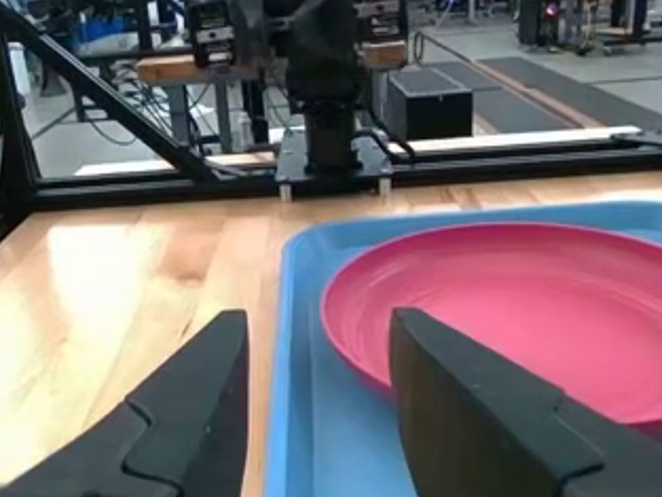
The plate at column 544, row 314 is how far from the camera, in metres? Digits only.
0.476
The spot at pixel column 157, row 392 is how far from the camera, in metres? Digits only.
0.074
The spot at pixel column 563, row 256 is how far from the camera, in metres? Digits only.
0.537
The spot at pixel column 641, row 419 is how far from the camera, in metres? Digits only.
0.337
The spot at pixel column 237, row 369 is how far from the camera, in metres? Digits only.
0.083
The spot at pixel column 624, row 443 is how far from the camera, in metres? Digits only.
0.069
